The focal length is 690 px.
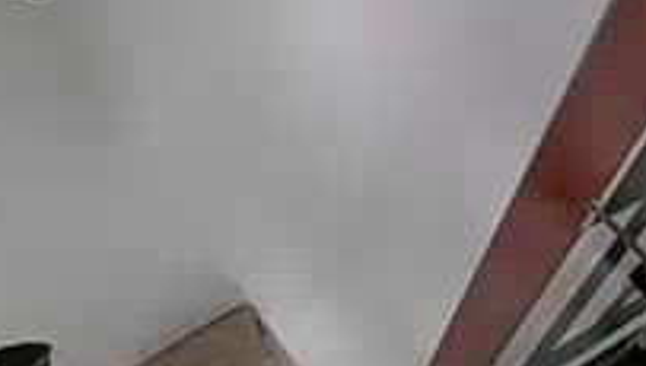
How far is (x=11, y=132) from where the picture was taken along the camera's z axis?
32.5cm

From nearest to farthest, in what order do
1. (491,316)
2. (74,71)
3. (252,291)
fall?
(74,71) < (252,291) < (491,316)

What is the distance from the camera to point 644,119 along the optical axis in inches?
127.22

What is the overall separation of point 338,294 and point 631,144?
3.12 metres

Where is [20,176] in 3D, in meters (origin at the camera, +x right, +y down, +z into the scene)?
(-0.152, -0.003, 0.347)

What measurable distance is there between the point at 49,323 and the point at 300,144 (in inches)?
7.76

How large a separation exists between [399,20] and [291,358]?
1.300 ft

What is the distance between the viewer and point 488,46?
1.592 feet

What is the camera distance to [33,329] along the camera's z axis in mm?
436

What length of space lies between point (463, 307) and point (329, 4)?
11.364 ft

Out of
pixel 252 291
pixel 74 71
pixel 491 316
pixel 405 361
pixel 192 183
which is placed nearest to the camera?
pixel 74 71

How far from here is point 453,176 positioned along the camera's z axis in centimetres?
59.7

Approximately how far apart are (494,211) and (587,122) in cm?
237.8

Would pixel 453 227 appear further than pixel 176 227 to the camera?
Yes

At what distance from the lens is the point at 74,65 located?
12.51 inches

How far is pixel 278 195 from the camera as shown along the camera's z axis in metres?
0.48

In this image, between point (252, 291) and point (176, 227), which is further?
point (252, 291)

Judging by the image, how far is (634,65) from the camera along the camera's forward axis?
107.54 inches

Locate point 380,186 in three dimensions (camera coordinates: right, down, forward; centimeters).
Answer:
(4.5, 0.2, 54.6)

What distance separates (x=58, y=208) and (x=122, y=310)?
0.12m

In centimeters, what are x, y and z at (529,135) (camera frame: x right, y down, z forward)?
(18.6, -4.3, 61.9)

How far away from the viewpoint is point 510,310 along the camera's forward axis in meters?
4.31
